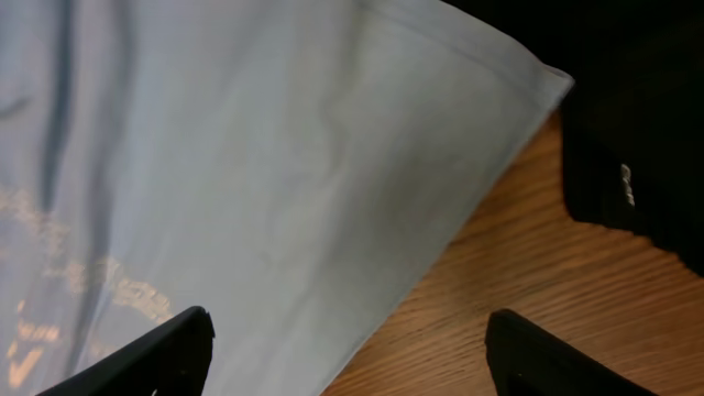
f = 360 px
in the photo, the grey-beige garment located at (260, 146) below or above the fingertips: above
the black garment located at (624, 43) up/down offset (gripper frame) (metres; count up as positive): 0.068
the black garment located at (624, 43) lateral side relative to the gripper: right
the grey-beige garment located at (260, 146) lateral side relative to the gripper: left
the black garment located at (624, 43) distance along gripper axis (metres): 0.079
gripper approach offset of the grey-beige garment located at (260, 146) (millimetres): 131
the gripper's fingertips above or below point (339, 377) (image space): above
